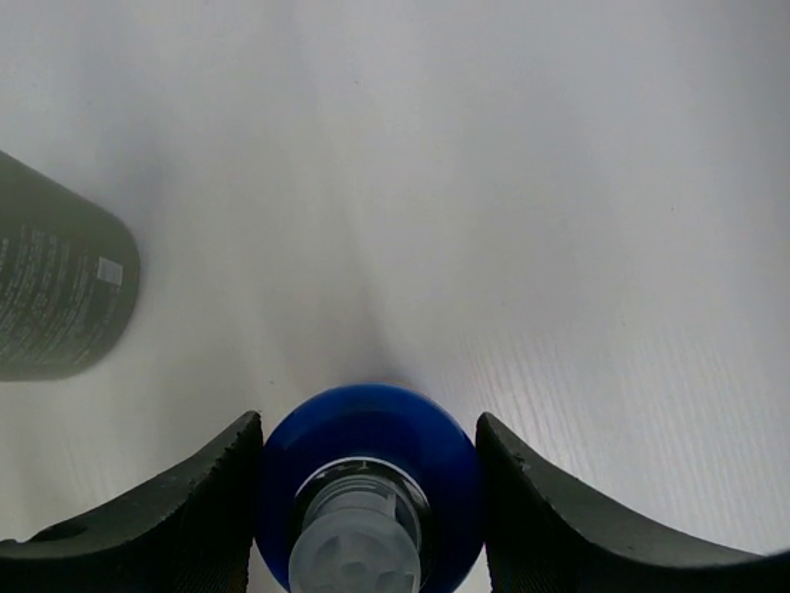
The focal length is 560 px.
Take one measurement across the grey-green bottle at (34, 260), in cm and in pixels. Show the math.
Real size ≈ 8.5 cm
Opposite edges: (34, 172), (34, 379)
Size in the image = 379 - 172 = 207 px
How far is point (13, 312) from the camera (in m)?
0.193
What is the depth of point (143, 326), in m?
0.272
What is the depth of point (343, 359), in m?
0.269
